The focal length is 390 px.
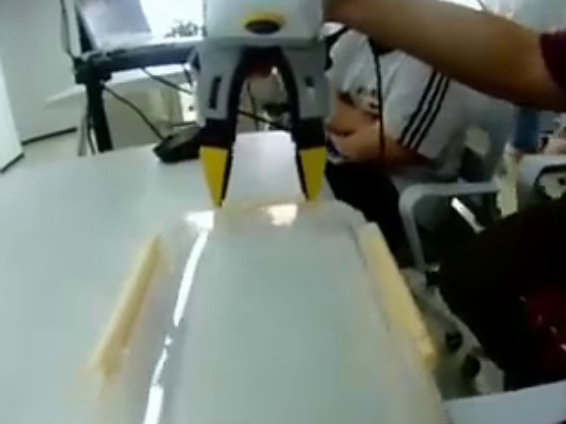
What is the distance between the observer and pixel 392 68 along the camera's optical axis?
2.754ft

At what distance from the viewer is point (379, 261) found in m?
0.217

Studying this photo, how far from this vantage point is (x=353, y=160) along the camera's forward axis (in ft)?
2.981

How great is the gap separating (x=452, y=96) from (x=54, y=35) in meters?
4.564

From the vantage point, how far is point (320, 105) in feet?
0.962

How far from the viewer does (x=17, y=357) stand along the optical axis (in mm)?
186

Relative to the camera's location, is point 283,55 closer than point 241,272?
No

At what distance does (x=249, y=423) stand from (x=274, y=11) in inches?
9.23

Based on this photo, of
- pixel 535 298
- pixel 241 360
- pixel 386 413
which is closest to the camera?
pixel 386 413

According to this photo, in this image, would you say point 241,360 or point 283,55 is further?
point 283,55

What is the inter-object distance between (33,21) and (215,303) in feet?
16.396

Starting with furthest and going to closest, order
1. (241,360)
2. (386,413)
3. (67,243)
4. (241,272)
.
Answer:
(67,243), (241,272), (241,360), (386,413)

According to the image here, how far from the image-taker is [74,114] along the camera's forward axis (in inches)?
162.12

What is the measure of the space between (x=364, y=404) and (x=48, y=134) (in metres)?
5.023

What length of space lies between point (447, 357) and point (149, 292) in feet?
3.841

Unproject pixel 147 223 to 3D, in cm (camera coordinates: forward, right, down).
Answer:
(32.8, -11.8, 0.7)

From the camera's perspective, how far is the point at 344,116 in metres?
0.932

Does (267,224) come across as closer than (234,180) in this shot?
Yes

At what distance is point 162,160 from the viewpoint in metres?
0.455

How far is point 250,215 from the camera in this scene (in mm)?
273

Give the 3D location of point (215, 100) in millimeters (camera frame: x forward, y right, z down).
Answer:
(281, -48, -86)

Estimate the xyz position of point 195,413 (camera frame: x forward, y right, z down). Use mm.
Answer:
(132, -34, 77)

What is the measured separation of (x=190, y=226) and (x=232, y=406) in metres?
0.150
